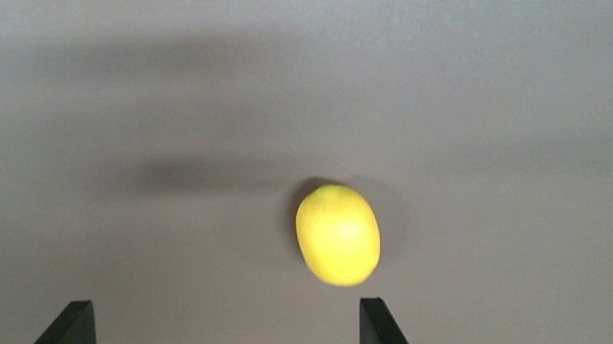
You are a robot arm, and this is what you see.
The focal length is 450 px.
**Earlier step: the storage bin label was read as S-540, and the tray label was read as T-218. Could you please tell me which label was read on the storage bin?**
The storage bin label was read as S-540.

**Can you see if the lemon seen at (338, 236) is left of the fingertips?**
No

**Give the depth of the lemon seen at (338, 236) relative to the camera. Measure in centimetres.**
About 31.7 cm

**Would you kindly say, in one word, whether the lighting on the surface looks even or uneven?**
Uneven

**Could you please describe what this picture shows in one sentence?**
A yellow, lemon-like fruit rests on a plain grey surface, with the dark tips of a gripper visible at the bottom edge.

